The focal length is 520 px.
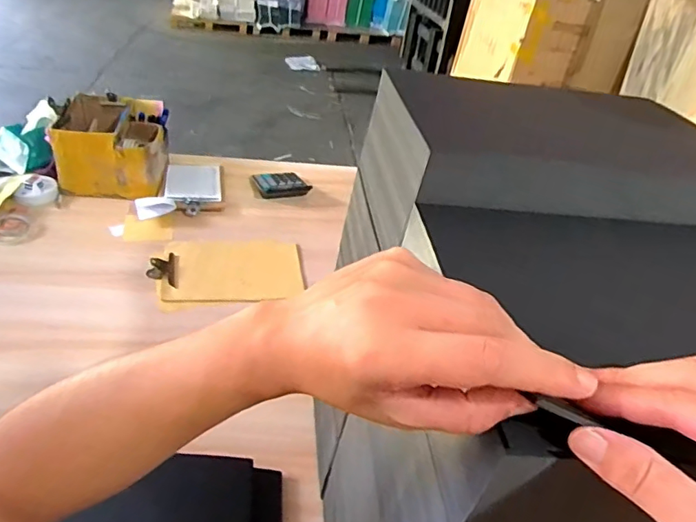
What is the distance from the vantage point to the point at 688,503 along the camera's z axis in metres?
0.215

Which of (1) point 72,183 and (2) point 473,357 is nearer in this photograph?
(2) point 473,357

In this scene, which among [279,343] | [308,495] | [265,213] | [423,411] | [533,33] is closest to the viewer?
[423,411]

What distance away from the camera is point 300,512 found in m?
0.619

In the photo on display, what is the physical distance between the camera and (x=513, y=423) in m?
0.246

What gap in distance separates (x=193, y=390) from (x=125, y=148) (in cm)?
86.1

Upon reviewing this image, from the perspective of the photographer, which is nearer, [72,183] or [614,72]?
[72,183]

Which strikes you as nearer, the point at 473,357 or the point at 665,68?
the point at 473,357

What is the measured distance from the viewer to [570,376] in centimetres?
21.3

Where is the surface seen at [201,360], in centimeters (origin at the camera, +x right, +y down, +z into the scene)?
(-8.1, 5.4, 27.7)

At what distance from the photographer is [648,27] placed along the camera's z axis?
2.292 m

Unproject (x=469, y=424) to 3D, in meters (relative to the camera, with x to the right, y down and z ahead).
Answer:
(0.052, 0.072, 0.239)

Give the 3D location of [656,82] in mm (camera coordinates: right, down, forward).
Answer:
(1303, -767, 2372)

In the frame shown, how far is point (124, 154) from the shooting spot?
0.999 metres

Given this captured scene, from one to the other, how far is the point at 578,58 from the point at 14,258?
2366mm

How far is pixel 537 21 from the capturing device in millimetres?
2300

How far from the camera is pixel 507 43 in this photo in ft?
7.883

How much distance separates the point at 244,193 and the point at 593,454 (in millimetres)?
982

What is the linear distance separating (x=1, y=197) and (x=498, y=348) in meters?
1.072

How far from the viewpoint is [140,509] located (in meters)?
0.549

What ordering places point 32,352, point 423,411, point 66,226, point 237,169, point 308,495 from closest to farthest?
point 423,411 → point 308,495 → point 32,352 → point 66,226 → point 237,169

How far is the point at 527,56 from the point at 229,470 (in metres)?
2.302

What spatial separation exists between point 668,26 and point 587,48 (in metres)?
0.293
